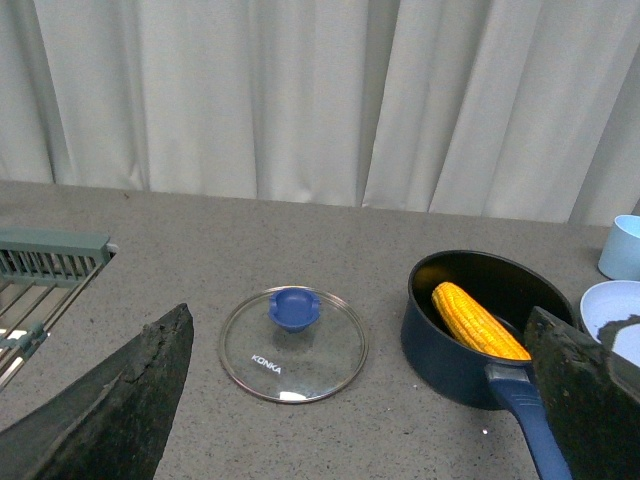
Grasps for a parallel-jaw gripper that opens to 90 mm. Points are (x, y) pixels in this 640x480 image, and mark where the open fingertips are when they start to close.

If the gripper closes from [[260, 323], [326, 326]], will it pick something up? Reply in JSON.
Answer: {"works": true}

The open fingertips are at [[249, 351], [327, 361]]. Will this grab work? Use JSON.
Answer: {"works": false, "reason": "misses"}

